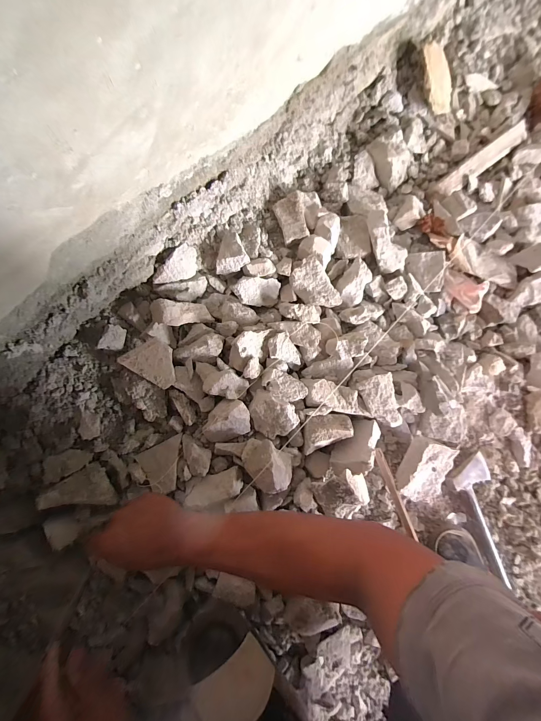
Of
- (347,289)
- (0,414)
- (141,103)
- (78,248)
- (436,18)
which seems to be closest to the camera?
(141,103)

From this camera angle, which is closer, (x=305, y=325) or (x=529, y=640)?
(x=529, y=640)

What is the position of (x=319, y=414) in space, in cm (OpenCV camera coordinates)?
(7.9, 8.7, 47.3)

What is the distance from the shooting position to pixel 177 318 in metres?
0.445

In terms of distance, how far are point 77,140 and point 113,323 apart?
0.897 feet

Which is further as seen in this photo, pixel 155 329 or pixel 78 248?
pixel 155 329

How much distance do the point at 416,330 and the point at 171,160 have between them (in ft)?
1.529

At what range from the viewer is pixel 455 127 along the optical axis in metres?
0.616

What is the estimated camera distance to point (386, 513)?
521 mm

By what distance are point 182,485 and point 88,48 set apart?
18.79 inches

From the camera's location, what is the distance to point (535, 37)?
64.0cm

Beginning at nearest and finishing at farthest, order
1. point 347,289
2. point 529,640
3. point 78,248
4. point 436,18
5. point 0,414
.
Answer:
point 529,640 → point 78,248 → point 0,414 → point 347,289 → point 436,18

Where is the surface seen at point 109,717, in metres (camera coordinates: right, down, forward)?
(-0.226, 0.502, 0.409)

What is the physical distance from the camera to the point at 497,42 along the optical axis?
0.622 metres

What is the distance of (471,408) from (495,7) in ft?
2.773

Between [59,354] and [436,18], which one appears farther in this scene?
[436,18]

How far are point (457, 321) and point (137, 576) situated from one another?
0.704 m

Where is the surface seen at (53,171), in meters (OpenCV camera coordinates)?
(-0.166, -0.145, 0.223)

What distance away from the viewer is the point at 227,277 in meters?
0.501

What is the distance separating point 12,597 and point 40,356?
0.335 metres

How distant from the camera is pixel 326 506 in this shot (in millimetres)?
469

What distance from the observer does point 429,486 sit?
0.508m

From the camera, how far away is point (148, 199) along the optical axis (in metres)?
0.342
